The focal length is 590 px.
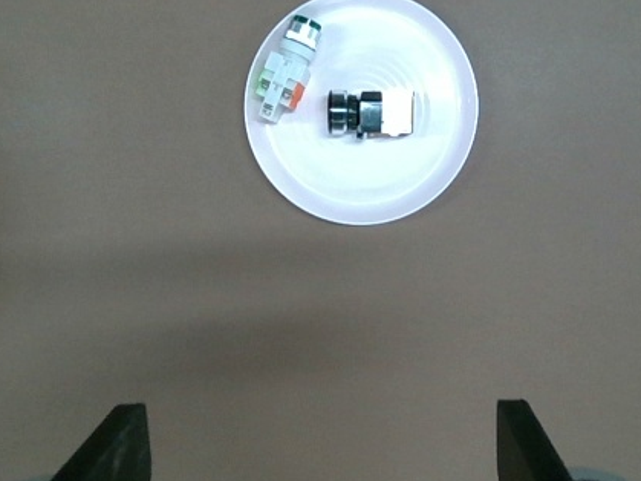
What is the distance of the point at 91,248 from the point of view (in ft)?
1.667

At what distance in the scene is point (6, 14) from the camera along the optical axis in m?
0.486

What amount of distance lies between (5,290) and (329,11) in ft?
1.169

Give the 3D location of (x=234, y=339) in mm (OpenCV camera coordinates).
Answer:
(-71, 82, 508)

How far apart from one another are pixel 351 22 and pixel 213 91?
0.410ft

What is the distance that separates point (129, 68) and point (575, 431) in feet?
1.569

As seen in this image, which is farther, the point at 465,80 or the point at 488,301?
the point at 488,301

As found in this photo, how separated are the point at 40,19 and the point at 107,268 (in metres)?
0.212

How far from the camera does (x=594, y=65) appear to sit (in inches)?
17.82

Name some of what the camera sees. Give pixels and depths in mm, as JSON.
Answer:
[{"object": "plate", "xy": [374, 184], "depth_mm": 482}]

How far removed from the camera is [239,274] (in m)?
0.501

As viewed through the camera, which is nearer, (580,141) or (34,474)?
(580,141)

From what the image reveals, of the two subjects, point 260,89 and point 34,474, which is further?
point 34,474

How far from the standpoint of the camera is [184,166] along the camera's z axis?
1.617ft

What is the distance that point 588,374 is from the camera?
0.488 meters

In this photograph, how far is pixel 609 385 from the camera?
0.487 metres

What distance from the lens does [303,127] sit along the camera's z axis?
1.575 ft

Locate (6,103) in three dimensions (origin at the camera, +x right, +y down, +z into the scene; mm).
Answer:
(-258, -114, 497)
